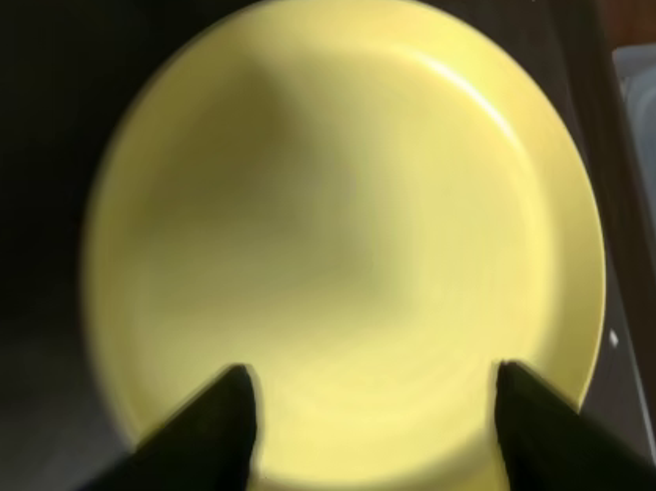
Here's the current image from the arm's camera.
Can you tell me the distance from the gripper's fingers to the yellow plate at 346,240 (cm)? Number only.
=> 8.6
